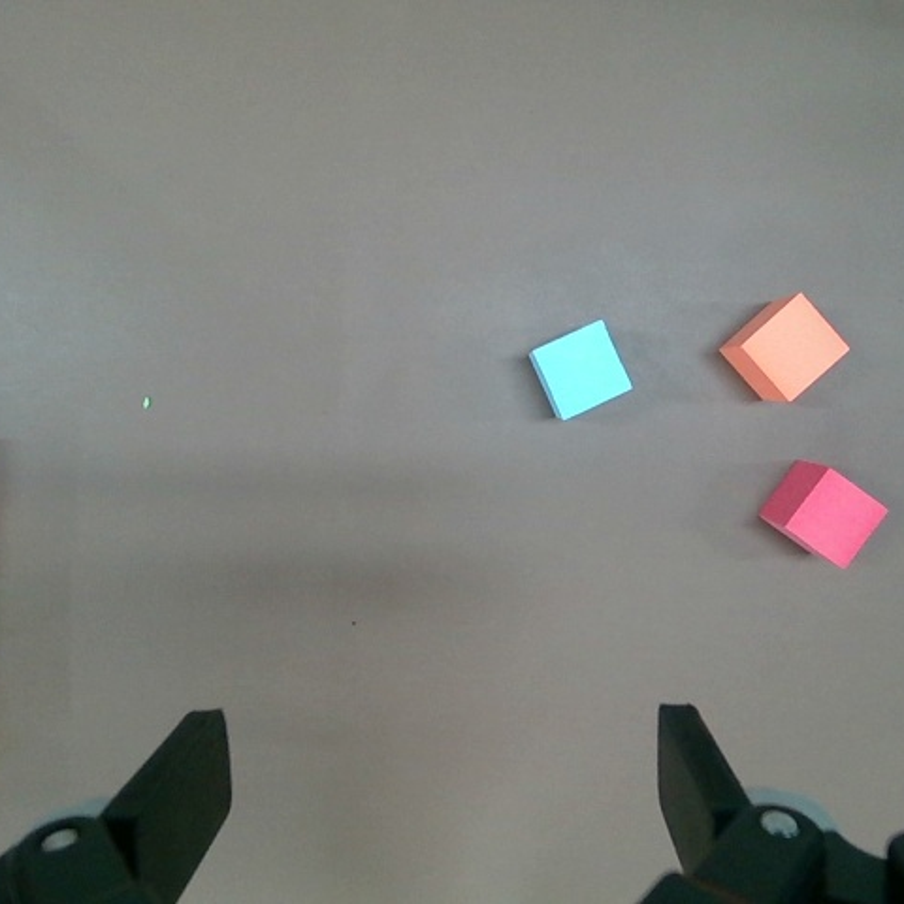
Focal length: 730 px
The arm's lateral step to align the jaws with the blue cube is 3.3 inches right.
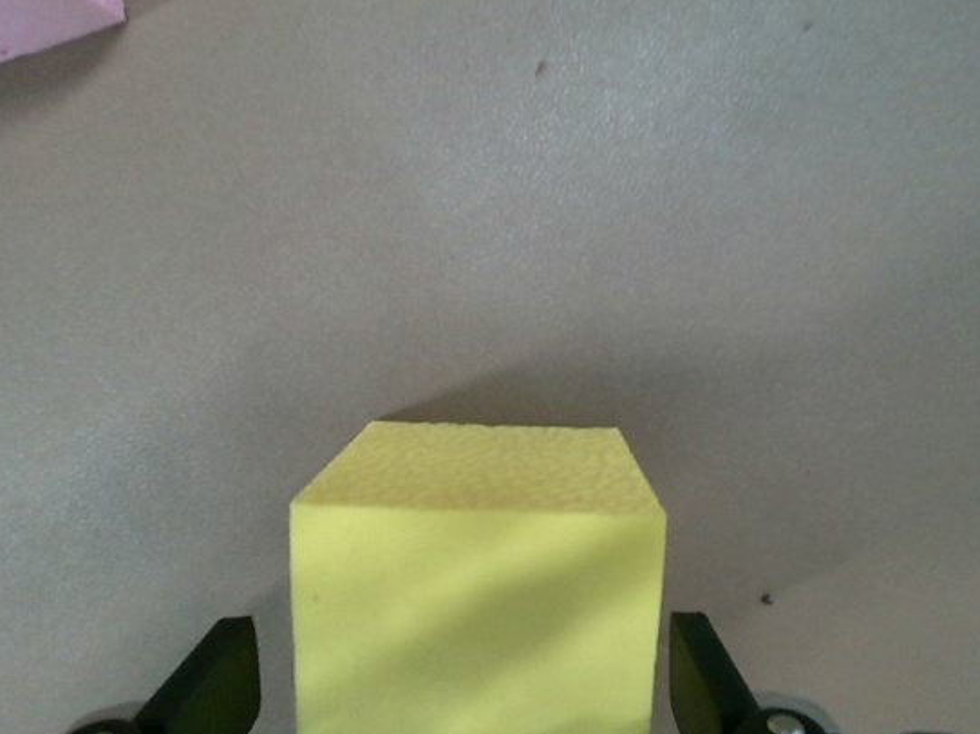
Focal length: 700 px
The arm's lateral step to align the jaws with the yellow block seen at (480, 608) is 0.2 inches right.
